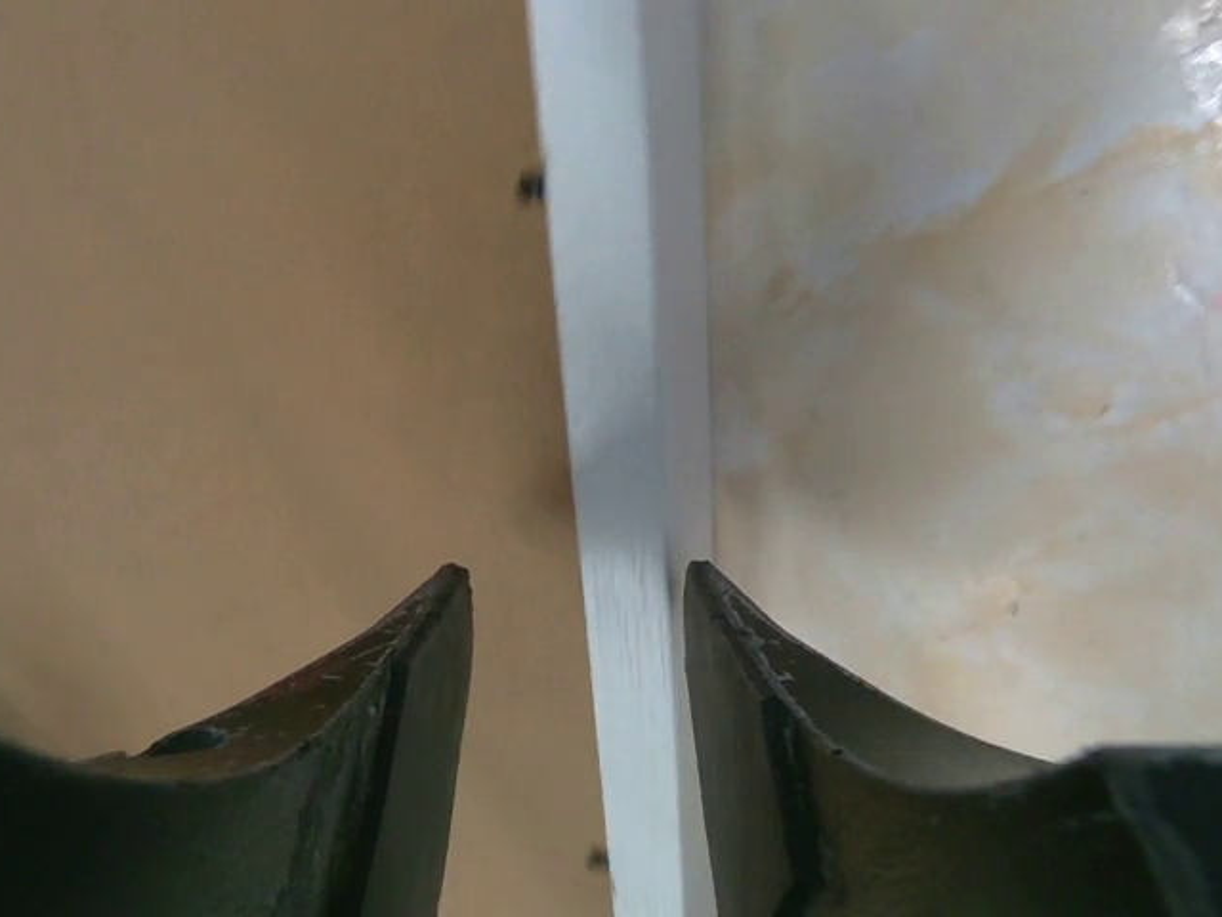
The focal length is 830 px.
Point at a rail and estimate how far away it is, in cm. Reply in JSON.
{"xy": [610, 289], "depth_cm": 14.4}
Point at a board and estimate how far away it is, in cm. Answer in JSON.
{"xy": [170, 289], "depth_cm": 21.3}
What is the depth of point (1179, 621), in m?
0.138
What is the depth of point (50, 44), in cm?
19.9
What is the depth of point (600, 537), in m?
0.161
